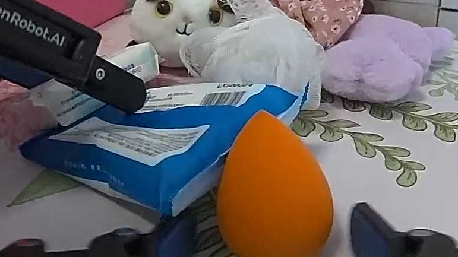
### If this photo were mirrored left-to-right, would the orange sponge seen at (275,204) appear on the right or left of the blue wipes pack seen at (160,156)?
[A] left [B] right
A

### Suppose a depth sensor read the purple plush seen at (381,60) as exactly as far away as the orange sponge seen at (275,204), and the reading for the orange sponge seen at (275,204) was accurate. Was the reading for the purple plush seen at (381,60) too high or too low?
[A] too low [B] too high
A

### With y measured downward from the top of the image, whose center has the lower y number, the purple plush seen at (381,60) or the blue wipes pack seen at (160,156)?
[A] the blue wipes pack [B] the purple plush
B

### Filling the blank in 'the orange sponge seen at (275,204) is to the ___ of the purple plush seen at (381,60)', which word makes it false, left or right?
[A] right [B] left
A

### Suppose an object were set at the exact midpoint of the purple plush seen at (381,60) and the blue wipes pack seen at (160,156). Would it show up right of the purple plush seen at (381,60) in the image?
[A] no [B] yes
A

### If the orange sponge seen at (275,204) were perfectly sharp in this shot, would any blur on the purple plush seen at (381,60) come from it being behind the focus or in front of the focus?
[A] behind the focus [B] in front of the focus
A

